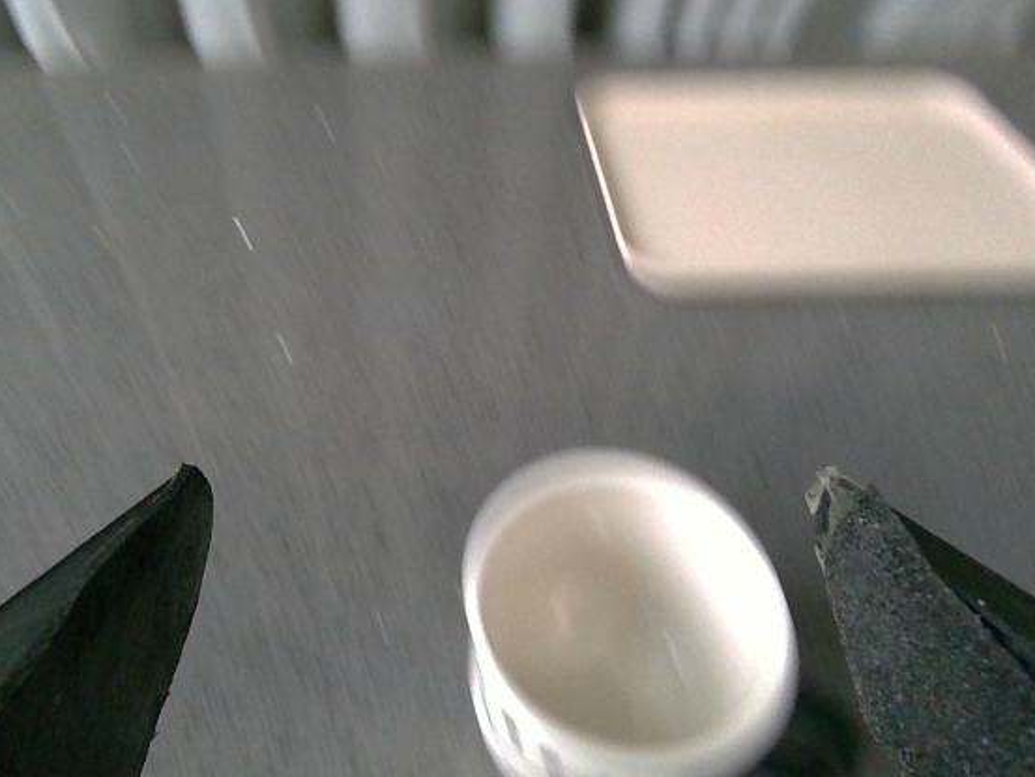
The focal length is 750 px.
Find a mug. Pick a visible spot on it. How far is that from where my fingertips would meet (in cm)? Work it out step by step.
Where the fingertips would meet: at (504, 497), depth ≈ 10.2 cm
Mug: at (627, 618), depth ≈ 29.5 cm
Forward = object depth - fingertip depth = 29.5 - 10.2 = 19.3 cm
Right of the fingertips ≈ 6.6 cm
Down from the fingertips ≈ 8.9 cm
Straight-line distance = sqrt(forward^2 + right^2 + down^2) = sqrt(19.3^2 + 6.6^2 + 8.9^2) = 22.3 cm
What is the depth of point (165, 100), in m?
0.568
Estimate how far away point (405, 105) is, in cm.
55.9
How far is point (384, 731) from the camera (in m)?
0.272
